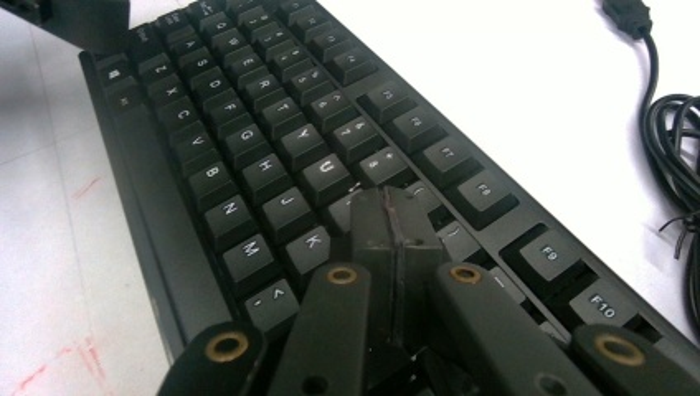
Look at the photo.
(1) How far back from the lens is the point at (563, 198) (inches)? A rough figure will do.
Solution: about 6in
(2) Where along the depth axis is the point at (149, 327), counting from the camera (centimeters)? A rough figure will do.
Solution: about 13cm
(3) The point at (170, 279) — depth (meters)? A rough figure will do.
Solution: about 0.12m
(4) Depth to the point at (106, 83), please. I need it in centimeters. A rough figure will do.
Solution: about 17cm
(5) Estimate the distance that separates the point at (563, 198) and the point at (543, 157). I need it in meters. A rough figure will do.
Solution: about 0.02m
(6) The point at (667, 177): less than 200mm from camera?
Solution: yes
